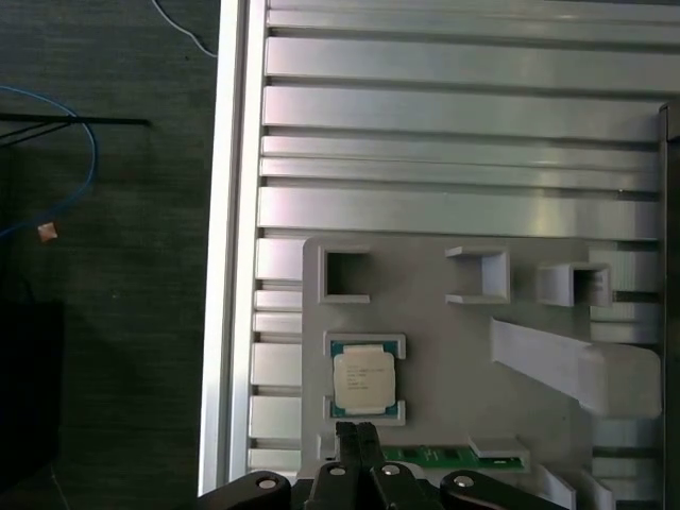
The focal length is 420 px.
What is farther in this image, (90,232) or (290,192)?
(90,232)

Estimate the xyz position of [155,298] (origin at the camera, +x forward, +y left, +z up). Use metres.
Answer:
(1.166, 0.515, -0.106)

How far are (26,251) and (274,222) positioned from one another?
1189 millimetres

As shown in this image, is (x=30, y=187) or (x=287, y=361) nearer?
(x=287, y=361)

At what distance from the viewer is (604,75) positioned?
0.33 metres

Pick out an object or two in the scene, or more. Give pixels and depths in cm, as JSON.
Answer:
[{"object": "green memory stick", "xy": [451, 460], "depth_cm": 29.2}, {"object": "ribbed metal table", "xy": [446, 118], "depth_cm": 32.6}, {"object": "grey holder plate", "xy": [446, 352], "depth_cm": 31.2}, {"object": "cpu", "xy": [364, 380], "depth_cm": 29.6}]

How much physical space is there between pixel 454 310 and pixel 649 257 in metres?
0.16

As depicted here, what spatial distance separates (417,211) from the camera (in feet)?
1.06

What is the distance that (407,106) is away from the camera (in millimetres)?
326

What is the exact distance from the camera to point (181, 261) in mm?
1171

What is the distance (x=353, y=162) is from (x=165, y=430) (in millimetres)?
1100

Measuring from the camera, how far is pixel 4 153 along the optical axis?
3.874 feet

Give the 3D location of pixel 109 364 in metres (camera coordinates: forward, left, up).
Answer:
(1.153, 0.637, -0.290)

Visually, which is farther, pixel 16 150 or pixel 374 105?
pixel 16 150

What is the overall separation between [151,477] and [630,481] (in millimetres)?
1186

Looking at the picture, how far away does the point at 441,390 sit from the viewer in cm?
31.1

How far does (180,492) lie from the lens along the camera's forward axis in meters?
1.14

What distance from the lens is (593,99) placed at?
1.076 feet
